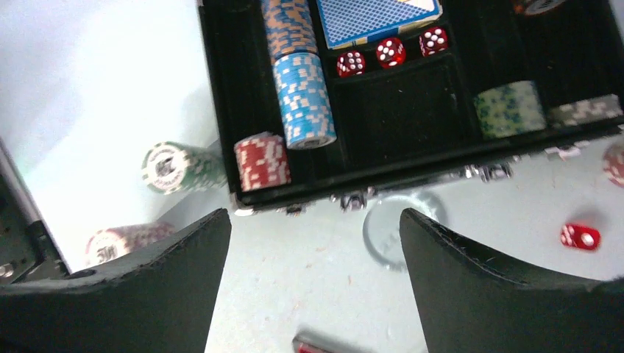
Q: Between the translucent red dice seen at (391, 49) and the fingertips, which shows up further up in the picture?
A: The translucent red dice seen at (391, 49) is further up in the picture.
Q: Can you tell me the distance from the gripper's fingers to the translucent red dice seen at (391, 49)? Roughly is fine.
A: It measures 16cm.
